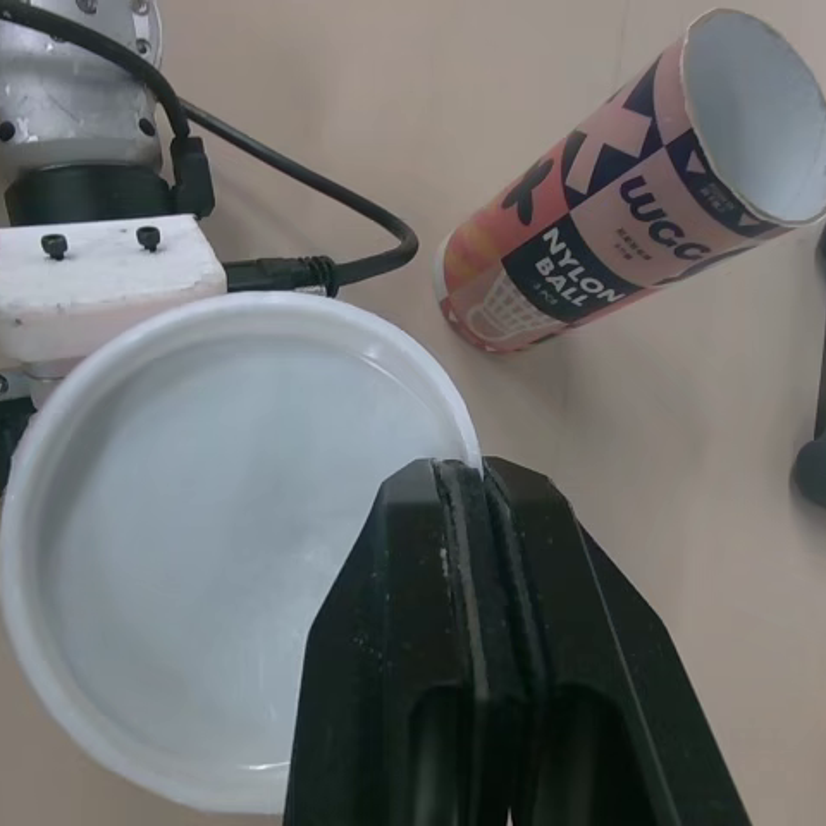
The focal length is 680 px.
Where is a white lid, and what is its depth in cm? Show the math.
Location: (197, 480)
Opposite edges: (82, 747), (336, 303)
Size in pixels = √((336 - 82)² + (747 - 303)²) = 512 px
Real size ≈ 6.9 cm
Distance from the camera = focal length × real size / size in pixels = 680 × 6.9 / 512 = 9.2 cm
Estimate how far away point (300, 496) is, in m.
0.104
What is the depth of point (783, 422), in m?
0.411
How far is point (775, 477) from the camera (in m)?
0.399
